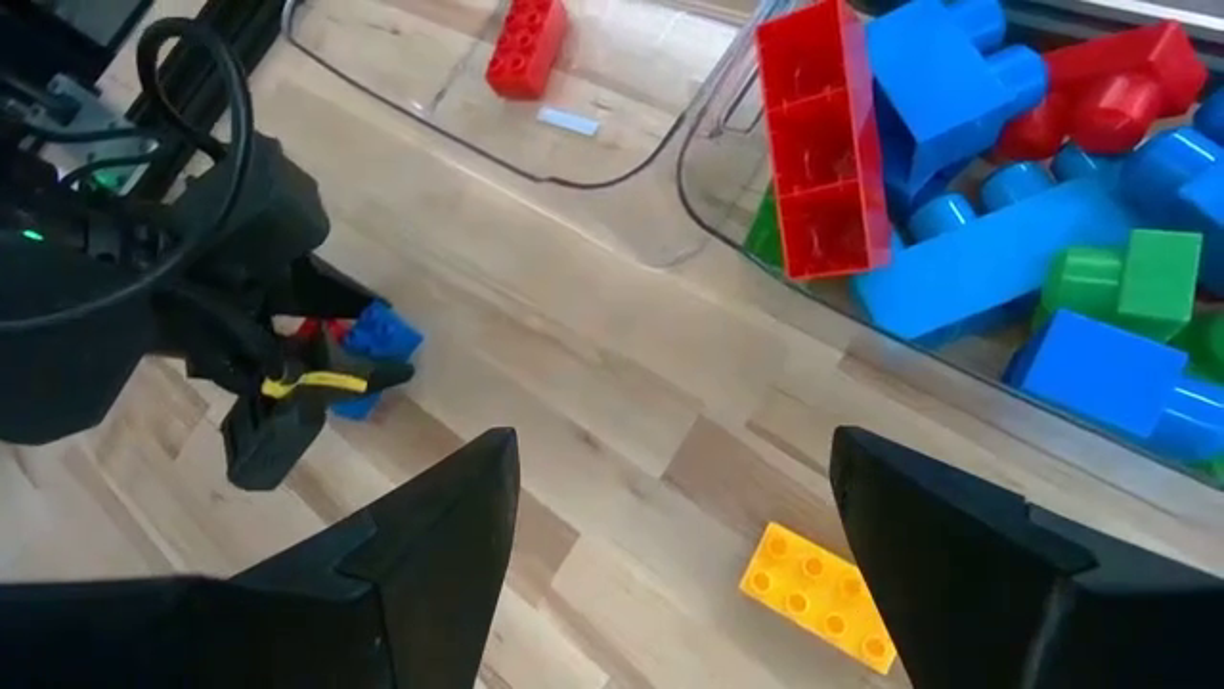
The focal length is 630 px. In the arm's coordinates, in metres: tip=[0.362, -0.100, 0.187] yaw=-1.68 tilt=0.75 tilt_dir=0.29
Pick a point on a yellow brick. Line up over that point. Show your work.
Yellow brick: pixel (800, 580)
Going straight down, the gripper lands at: (796, 514)
Offset right in the image ~ 0.001 m
Offset up in the image ~ -0.028 m
Image right, in the arm's axes = (cos(yaw), sin(yaw)) = (cos(-1.68), sin(-1.68)) = (-0.109, -0.994)
Image up, in the arm's axes = (-sin(yaw), cos(yaw)) = (0.994, -0.109)
Move = offset right * image right + offset up * image up = 0.001 * (-0.109, -0.994) + (-0.028) * (0.994, -0.109) = (-0.028, 0.002) m
Target = tip + move = (0.362, -0.100) + (-0.028, 0.002) = (0.334, -0.098) m
Distance to move = sqrt((-0.028)**2 + 0.002**2) = 0.028 m
Already lined up (within 0.02 m)? 0.028 >= 0.02, so no
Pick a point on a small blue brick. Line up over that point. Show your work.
Small blue brick: pixel (976, 268)
Going straight down, the gripper lands at: (796, 514)
Offset right in the image ~ 0.083 m
Offset up in the image ~ 0.093 m
Image right, in the arm's axes = (cos(yaw), sin(yaw)) = (cos(-1.68), sin(-1.68)) = (-0.109, -0.994)
Image up, in the arm's axes = (-sin(yaw), cos(yaw)) = (0.994, -0.109)
Move = offset right * image right + offset up * image up = 0.083 * (-0.109, -0.994) + 0.093 * (0.994, -0.109) = (0.083, -0.093) m
Target = tip + move = (0.362, -0.100) + (0.083, -0.093) = (0.445, -0.193) m
Distance to move = sqrt(0.083**2 + (-0.093)**2) = 0.125 m
Already lined up (within 0.02 m)? 0.125 >= 0.02, so no
